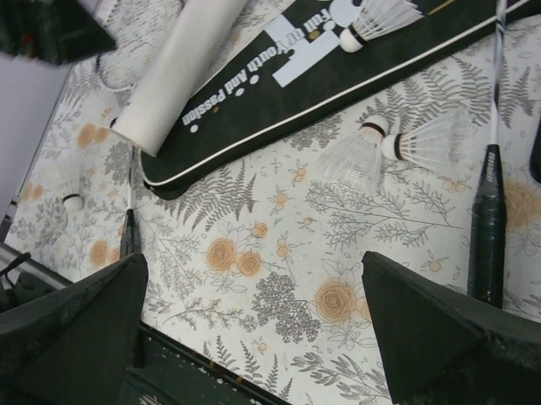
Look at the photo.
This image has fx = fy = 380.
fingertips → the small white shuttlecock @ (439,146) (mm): 255
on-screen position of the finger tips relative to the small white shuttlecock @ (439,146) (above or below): below
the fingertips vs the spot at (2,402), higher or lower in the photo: higher
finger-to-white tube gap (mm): 382
